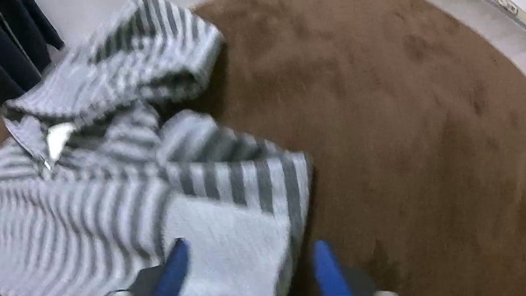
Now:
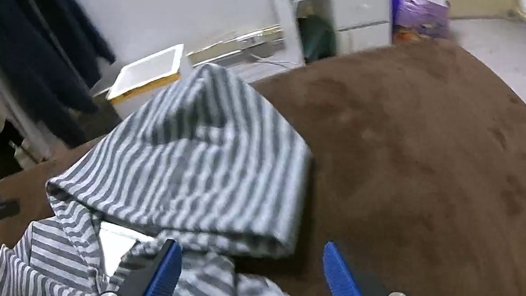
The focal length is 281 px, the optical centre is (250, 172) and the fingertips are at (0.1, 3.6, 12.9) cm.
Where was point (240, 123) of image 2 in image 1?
[167, 31]
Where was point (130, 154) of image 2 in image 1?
[77, 73]
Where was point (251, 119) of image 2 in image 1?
[176, 25]
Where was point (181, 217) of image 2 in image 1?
[116, 91]
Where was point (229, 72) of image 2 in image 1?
out of view
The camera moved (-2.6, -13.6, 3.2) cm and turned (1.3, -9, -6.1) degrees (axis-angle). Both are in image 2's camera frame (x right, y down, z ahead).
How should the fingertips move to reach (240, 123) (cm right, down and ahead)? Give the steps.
Same point in image 1: (167, 31)
Lens distortion: too large to triangulate
Estimated depth ≈ 31.9 cm
Right of the camera = (x - centre x) * depth / focal length = (240 - 250) * 31.9 / 281 = -1.1 cm
Down from the camera = (y - centre y) * depth / focal length = (123 - 172) * 31.9 / 281 = -5.6 cm
From the fingertips = (right, down, depth) - fingertips = (-1.1, -5.6, 31.9) - (0.1, 3.6, 12.9) = (-1.2, -9.2, 19.0) cm
Would the fingertips close on that exact spot? no
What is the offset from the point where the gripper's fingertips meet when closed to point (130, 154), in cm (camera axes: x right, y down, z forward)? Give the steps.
Same point in image 1: (77, 73)
Lens distortion: too large to triangulate
Estimated depth ≈ 33.5 cm
Right of the camera ≈ -15.3 cm
Down from the camera ≈ -2.3 cm
From the fingertips = (right, down, depth) - fingertips = (-15.3, -2.3, 33.5) - (0.1, 3.6, 12.9) = (-15.4, -5.9, 20.6) cm
Would the fingertips close on that exact spot? no
